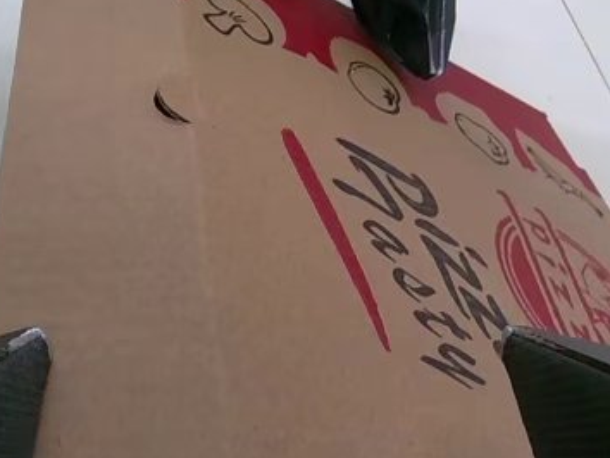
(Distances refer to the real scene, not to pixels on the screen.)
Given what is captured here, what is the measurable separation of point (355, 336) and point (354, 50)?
116 mm

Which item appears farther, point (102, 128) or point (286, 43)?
point (286, 43)

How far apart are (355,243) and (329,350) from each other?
0.109 ft

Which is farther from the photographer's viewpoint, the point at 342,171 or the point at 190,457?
the point at 342,171

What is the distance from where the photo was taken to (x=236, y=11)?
0.182 m

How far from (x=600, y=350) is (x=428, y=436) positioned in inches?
1.55

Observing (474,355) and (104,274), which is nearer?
(104,274)

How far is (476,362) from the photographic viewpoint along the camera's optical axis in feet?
0.474

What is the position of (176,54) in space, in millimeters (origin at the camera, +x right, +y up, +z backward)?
(-28, 38, -151)

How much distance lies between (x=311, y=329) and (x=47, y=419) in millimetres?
47

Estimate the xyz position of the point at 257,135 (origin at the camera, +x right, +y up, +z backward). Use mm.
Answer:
(-11, 20, -149)

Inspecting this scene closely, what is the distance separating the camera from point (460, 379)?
5.35 inches

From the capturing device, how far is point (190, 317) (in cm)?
10.4

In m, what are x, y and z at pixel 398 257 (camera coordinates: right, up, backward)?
(0.020, -0.007, -0.153)

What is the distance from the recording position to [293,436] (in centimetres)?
10.0

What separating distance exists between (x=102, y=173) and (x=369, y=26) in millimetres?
131

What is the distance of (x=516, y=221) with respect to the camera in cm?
20.9

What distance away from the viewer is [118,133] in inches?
5.05

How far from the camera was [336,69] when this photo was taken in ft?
0.646

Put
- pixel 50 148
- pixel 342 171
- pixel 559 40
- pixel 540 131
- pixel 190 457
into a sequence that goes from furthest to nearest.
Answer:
pixel 559 40
pixel 540 131
pixel 342 171
pixel 50 148
pixel 190 457

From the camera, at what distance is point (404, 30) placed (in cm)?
21.9

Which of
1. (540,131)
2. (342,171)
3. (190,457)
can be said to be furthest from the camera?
(540,131)
